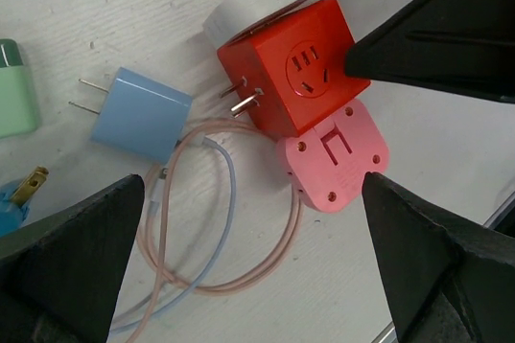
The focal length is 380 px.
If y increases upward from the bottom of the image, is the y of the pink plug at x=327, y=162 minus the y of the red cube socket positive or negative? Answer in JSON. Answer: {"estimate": "negative"}
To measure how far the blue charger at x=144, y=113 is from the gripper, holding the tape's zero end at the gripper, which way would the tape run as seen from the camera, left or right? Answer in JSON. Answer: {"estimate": "left"}
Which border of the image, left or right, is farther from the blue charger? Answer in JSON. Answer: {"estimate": "right"}
